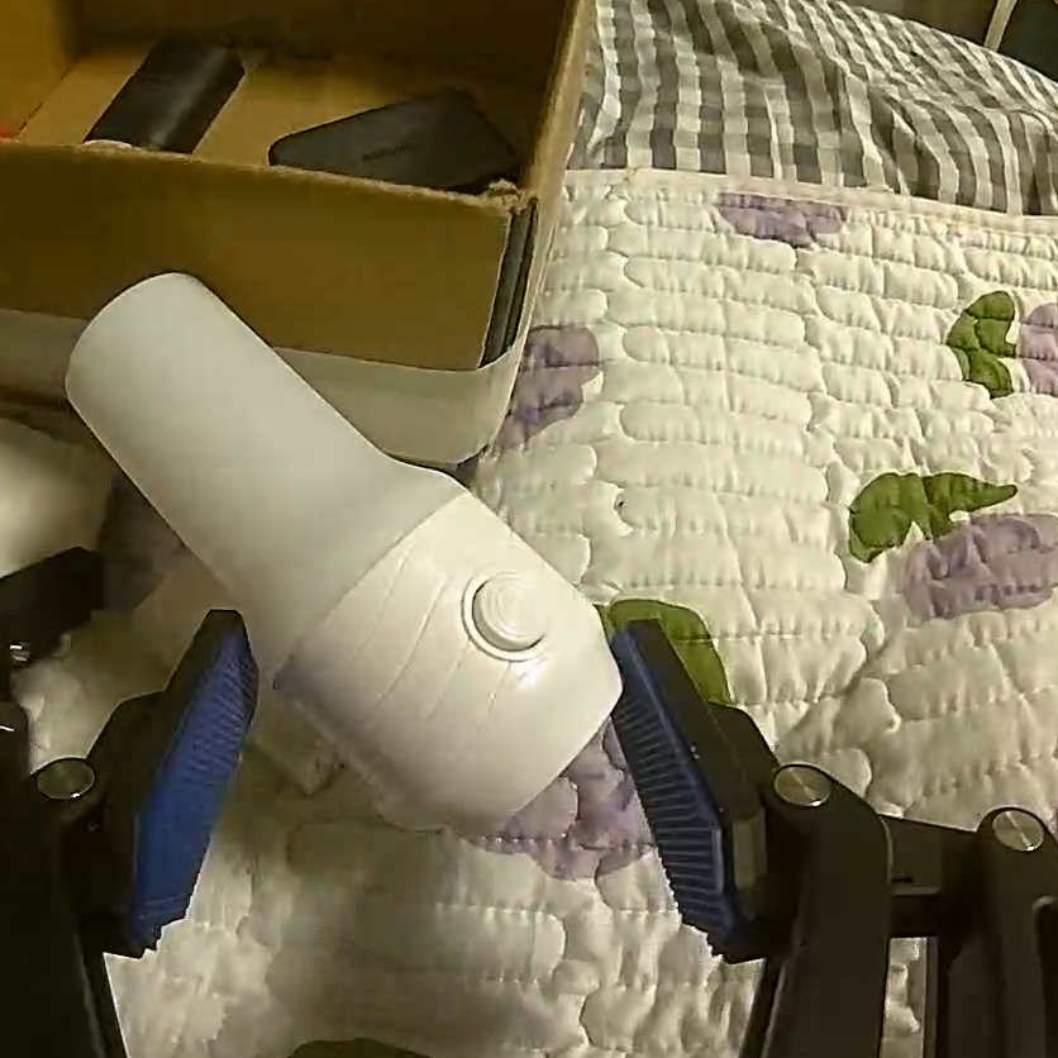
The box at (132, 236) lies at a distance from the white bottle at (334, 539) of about 68 millimeters.
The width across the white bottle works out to 33 millimeters.
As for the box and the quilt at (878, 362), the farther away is the quilt.
